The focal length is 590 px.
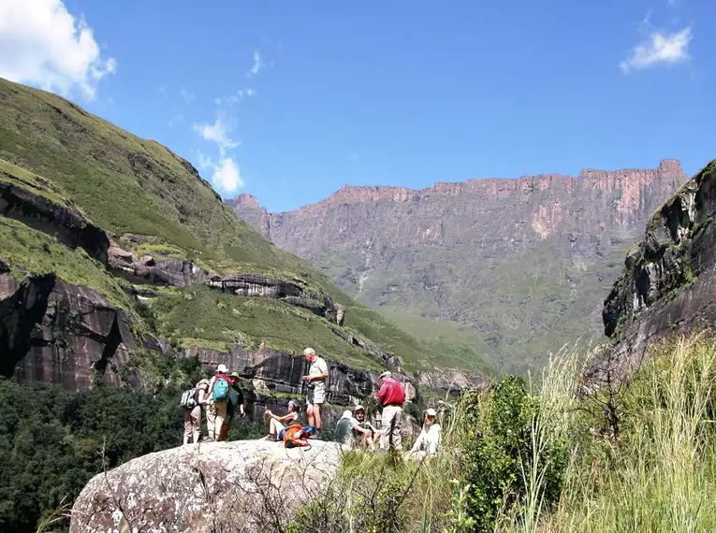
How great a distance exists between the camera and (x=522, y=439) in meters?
4.52

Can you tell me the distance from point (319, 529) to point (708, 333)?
5.28 meters

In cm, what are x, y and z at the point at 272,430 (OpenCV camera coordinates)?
(-144, 277, 1002)

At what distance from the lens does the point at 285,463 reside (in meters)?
7.39

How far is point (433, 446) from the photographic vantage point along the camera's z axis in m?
7.48

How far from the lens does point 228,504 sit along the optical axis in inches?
258

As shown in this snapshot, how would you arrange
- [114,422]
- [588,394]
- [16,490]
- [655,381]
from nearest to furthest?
[655,381] < [588,394] < [16,490] < [114,422]

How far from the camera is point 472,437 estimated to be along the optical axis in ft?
16.6

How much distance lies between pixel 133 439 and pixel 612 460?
203 feet

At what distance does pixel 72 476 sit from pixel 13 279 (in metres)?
41.2

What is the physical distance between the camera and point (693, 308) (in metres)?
38.0

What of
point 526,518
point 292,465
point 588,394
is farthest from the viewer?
point 292,465

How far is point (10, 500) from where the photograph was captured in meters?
42.9

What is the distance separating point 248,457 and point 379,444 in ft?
8.29

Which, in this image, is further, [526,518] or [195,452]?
[195,452]

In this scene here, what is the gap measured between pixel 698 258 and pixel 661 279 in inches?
329

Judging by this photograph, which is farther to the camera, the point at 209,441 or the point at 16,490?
the point at 16,490

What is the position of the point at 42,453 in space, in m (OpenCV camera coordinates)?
(-27.62, 16.35, 51.94)

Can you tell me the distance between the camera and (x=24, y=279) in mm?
79500

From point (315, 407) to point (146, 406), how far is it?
72246 mm

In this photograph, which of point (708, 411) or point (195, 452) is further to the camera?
point (195, 452)

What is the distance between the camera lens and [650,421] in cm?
427

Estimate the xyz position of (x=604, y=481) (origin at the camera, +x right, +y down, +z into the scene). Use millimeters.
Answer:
(1693, 1477, 4078)
